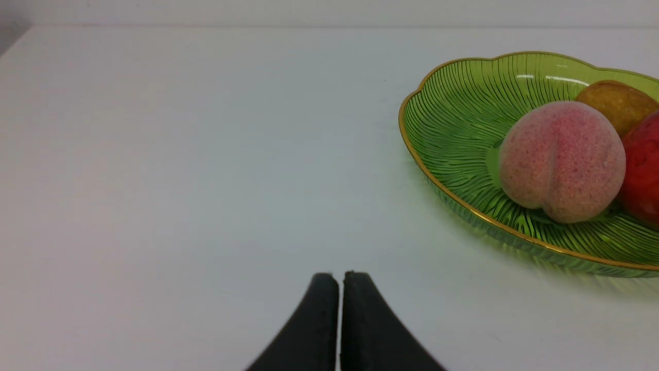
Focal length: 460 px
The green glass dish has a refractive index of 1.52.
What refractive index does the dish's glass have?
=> The dish's glass has a refractive index of 1.52.
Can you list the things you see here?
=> Green dish, peach, red fruit, brownish fruit, white table, dark gripper tips
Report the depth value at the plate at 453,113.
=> 39.0cm
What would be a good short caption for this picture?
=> Fruit in a green dish on a white table
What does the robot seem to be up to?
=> It may be about to pick or place fruit at the dish, but its gripper isn't holding anything visible yet.
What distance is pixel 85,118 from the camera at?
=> 39.9cm
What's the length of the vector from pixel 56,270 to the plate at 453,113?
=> 30.9cm
